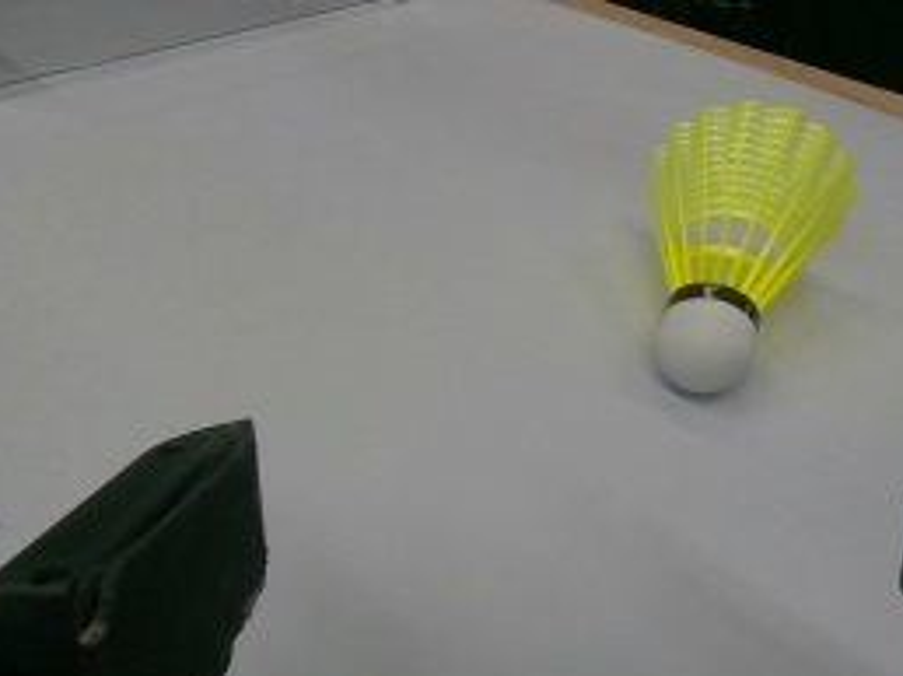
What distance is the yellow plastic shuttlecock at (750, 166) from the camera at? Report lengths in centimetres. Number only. 21.7
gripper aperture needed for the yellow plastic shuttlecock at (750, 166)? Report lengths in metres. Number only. 0.052
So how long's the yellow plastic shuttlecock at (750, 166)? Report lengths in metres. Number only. 0.072
